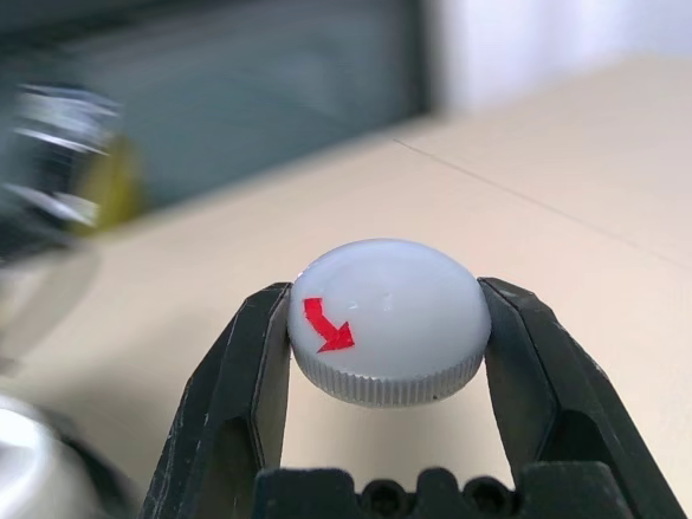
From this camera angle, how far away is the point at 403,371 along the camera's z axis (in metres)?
0.101

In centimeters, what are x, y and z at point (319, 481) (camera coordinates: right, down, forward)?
(-0.3, 2.9, 6.1)

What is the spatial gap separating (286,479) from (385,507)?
14 mm

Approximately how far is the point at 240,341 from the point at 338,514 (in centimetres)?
4.5

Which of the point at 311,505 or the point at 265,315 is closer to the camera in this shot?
the point at 311,505

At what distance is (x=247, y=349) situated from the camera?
0.301 feet

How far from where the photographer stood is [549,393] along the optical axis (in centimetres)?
8.0

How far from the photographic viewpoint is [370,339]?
106mm

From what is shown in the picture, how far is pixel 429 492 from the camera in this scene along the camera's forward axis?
2.31 inches

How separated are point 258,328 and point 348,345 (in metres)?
0.021

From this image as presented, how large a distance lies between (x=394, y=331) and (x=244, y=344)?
35mm

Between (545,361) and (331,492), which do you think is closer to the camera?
(331,492)

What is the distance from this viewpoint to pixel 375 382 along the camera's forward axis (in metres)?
0.100

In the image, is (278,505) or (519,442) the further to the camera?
(519,442)

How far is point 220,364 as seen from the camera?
0.088 m

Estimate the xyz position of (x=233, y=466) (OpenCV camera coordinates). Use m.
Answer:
(-0.019, 0.035, 0.077)

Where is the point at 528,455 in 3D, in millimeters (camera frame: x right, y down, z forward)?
(34, 37, 86)

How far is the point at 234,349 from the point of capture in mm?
92

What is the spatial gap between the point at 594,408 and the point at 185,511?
6.5 centimetres

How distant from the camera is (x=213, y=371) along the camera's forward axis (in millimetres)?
86
